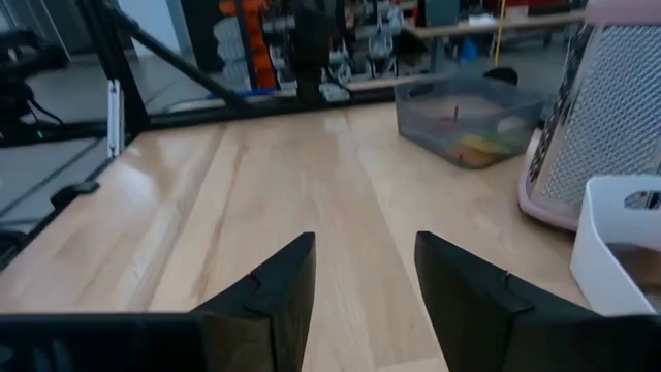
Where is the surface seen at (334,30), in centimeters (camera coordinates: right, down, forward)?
(-0.1, -23.4, 49.4)

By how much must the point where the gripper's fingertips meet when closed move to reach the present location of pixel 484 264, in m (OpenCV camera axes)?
(0.025, 0.000, -0.030)

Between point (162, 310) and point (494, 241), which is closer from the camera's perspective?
point (162, 310)

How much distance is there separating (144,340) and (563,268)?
1.156 feet

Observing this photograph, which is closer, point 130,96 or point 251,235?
point 251,235

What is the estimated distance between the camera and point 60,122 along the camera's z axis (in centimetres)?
71.2

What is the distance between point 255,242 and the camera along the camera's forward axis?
365 millimetres

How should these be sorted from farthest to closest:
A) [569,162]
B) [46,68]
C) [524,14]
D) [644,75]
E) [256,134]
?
[524,14] → [46,68] → [256,134] → [569,162] → [644,75]

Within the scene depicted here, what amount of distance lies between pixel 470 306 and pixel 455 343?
1.4 cm

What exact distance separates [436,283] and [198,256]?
0.318 m

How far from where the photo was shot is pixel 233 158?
54.8cm

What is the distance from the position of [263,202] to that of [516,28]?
2379mm

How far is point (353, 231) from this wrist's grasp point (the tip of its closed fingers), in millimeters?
259

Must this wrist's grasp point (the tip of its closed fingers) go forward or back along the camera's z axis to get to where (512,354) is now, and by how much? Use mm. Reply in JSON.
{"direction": "back", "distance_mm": 51}

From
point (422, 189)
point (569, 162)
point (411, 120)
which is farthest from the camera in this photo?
point (411, 120)

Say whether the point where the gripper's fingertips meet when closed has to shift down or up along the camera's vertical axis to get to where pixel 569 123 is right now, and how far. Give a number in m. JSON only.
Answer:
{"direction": "up", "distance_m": 0.076}

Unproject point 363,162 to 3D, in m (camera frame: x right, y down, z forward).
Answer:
(0.042, -0.038, 0.501)

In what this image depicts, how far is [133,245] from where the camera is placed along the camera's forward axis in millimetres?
377

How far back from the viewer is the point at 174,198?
0.455 metres

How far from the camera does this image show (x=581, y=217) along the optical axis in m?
0.266

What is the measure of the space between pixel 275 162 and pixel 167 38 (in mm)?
4680

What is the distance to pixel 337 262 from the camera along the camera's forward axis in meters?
0.329

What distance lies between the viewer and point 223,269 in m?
0.333

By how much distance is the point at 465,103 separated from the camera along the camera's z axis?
0.605 metres

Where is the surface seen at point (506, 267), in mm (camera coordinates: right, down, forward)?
(158, 73, 306)

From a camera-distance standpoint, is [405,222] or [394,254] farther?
[405,222]

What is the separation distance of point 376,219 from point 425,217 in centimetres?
5.5
